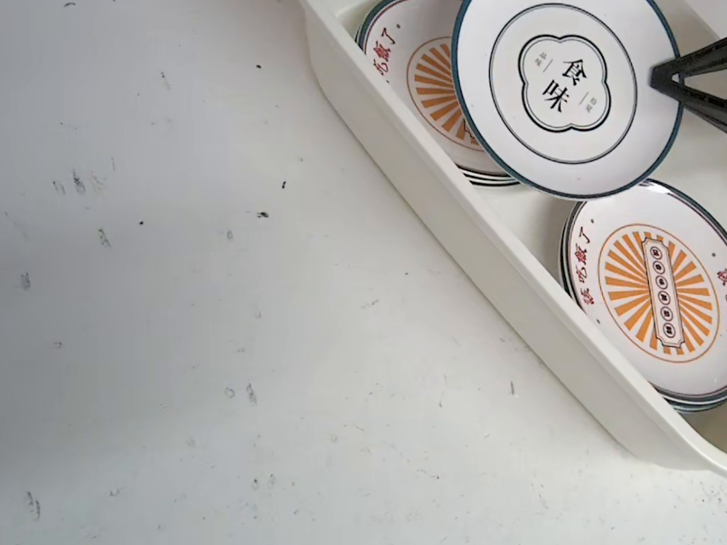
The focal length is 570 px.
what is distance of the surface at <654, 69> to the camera 0.396m.
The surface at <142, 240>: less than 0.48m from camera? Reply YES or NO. YES.
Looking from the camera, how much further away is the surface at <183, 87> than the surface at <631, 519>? 0.084m.
